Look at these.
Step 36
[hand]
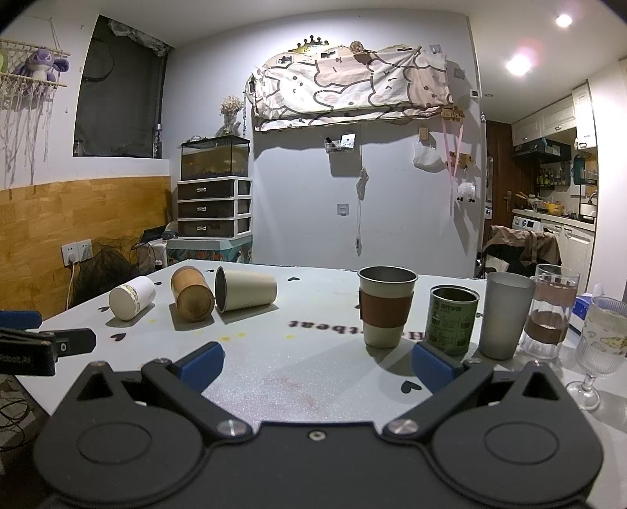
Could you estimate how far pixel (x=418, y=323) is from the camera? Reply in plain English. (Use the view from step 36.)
Roughly 466mm.

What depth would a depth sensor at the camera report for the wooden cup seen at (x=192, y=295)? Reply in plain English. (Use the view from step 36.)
About 450mm.

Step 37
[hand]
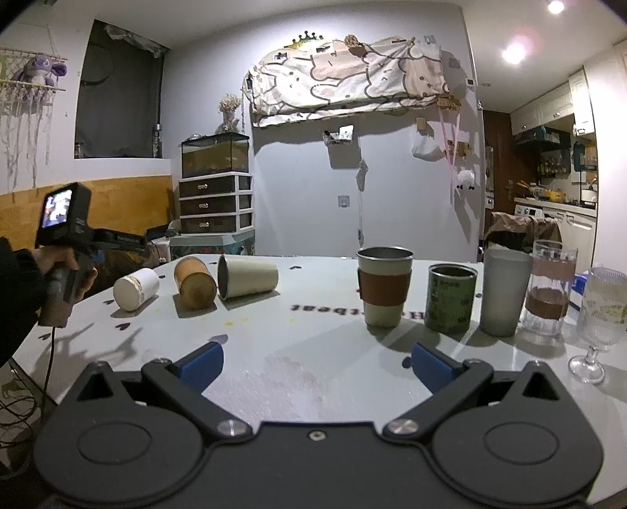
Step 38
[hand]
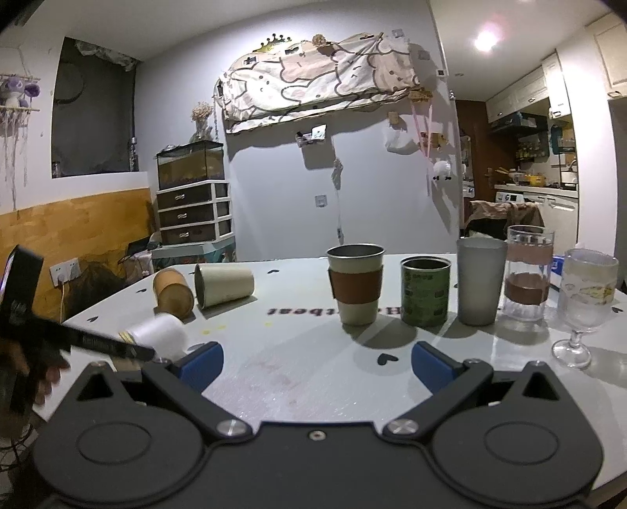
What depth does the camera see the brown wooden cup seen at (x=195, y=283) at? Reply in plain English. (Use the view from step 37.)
About 461mm.

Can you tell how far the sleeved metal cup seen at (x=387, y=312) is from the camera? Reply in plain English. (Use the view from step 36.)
It's about 372mm away.

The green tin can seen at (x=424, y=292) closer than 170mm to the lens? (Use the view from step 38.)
No.

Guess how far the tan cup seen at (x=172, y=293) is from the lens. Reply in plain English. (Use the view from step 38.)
It's about 450mm away.

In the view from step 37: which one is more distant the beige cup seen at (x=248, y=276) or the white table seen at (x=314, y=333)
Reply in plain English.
Looks like the beige cup.

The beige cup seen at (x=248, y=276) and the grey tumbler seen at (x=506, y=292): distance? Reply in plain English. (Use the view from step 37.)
It comes to 413mm.

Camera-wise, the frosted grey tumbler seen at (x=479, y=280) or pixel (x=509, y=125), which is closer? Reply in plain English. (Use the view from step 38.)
The frosted grey tumbler seen at (x=479, y=280) is closer to the camera.

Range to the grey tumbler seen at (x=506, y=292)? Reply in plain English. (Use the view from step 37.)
About 326mm from the camera.

